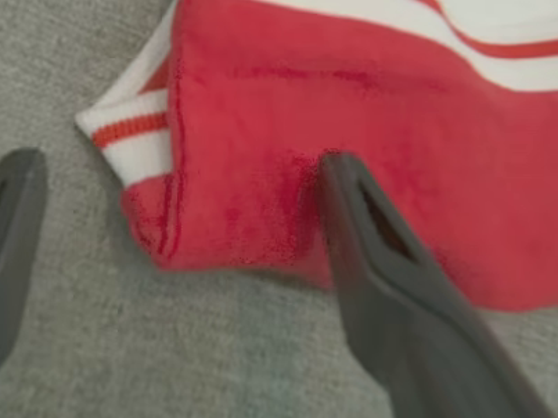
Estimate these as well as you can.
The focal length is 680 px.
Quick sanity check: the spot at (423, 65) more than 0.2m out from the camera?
no

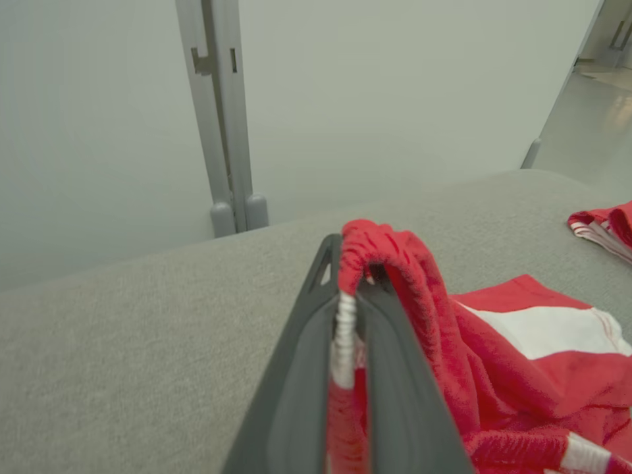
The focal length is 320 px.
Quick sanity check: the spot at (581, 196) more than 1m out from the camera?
no

